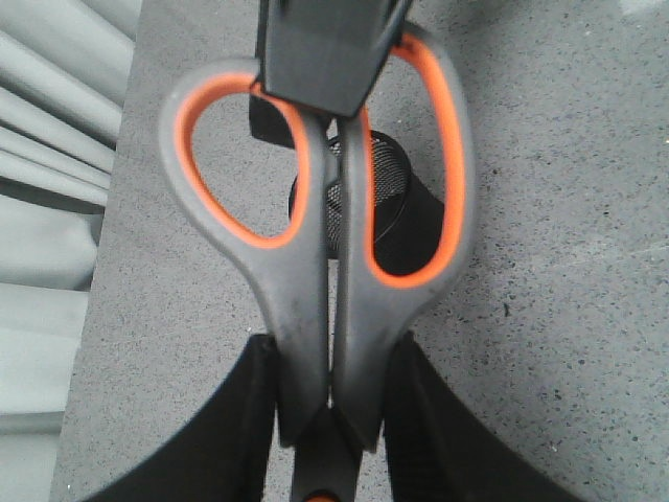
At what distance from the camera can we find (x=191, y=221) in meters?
0.11

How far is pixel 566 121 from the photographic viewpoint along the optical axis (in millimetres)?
374

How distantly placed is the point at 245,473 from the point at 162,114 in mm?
74

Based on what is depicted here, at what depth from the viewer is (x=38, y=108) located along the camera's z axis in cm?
60.4

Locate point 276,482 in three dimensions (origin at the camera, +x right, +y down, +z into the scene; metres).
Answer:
(-0.044, 0.189, 0.389)

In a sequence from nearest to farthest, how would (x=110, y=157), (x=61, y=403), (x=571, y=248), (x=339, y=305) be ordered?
1. (x=339, y=305)
2. (x=571, y=248)
3. (x=61, y=403)
4. (x=110, y=157)

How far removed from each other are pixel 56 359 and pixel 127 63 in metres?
0.42

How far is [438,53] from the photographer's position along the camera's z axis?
108 millimetres

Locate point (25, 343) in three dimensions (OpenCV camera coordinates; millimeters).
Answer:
(-299, 109, 502)

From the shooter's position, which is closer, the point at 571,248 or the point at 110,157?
the point at 571,248

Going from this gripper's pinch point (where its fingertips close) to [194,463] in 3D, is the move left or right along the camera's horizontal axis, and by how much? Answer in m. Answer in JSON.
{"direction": "left", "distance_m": 0.018}

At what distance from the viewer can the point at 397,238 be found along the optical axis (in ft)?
1.05

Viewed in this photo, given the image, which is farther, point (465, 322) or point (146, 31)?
point (146, 31)

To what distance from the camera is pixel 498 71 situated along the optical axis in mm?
417

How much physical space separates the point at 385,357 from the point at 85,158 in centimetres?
63.3

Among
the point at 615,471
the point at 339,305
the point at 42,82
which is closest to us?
the point at 339,305

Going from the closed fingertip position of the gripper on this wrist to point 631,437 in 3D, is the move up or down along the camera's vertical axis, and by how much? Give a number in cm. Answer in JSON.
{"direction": "down", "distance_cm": 8.3}

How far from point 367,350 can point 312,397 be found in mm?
15

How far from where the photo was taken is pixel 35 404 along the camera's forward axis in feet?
1.66

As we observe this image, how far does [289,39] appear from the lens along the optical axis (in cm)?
9.5

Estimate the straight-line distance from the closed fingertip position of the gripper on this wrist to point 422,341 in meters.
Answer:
0.27

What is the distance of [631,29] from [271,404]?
0.40m

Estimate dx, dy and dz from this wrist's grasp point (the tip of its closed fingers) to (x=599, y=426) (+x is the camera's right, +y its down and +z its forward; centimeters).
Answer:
(15.3, 8.0, 18.4)

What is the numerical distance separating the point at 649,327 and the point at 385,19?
0.948ft

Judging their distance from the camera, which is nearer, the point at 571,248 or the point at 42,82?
the point at 571,248

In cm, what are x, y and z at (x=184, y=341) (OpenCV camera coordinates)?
(-14.1, 10.4, 48.3)

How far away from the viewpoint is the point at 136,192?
1.971ft
